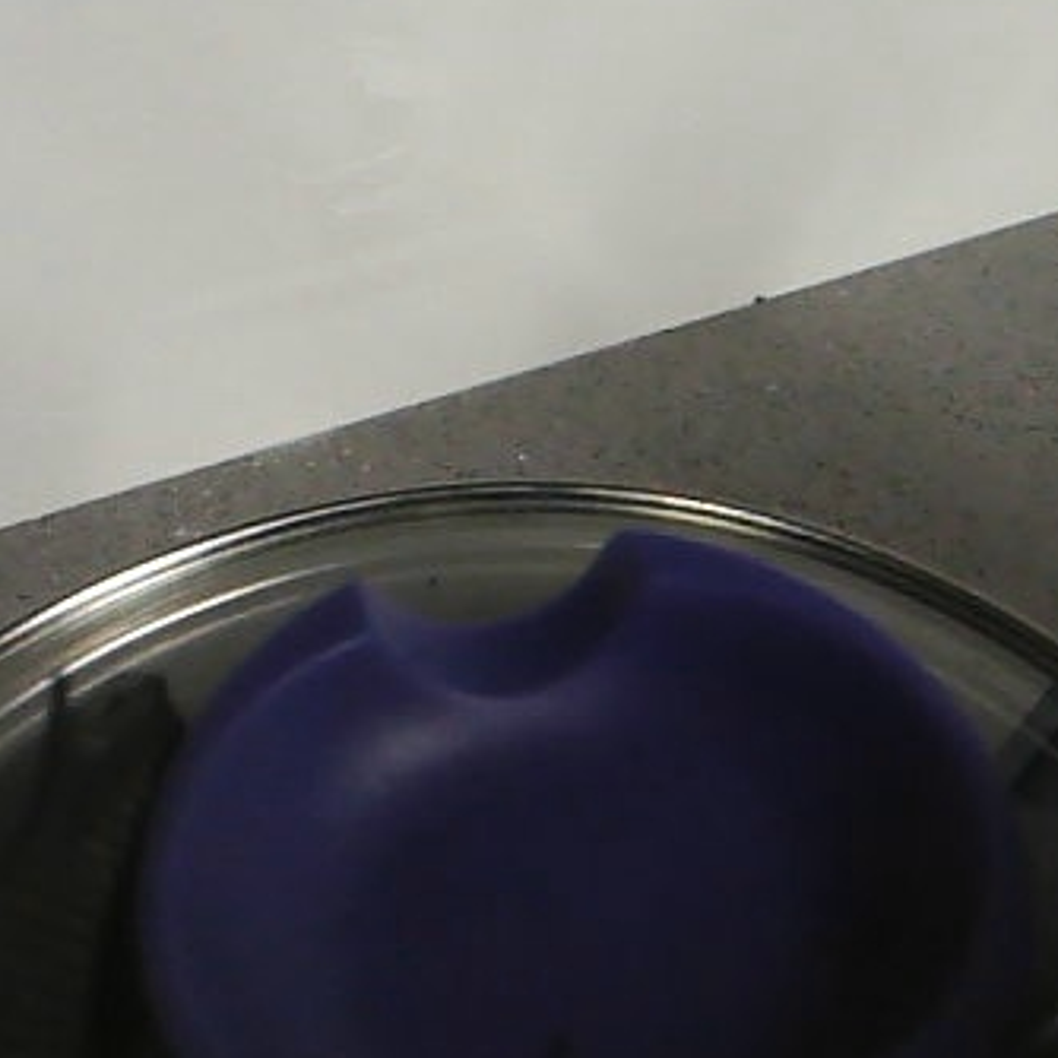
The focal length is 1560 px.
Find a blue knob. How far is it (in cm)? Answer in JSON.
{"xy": [590, 891], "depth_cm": 10.4}
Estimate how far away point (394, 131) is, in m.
0.39
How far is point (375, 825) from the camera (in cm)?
10.6
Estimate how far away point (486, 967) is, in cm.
10.0
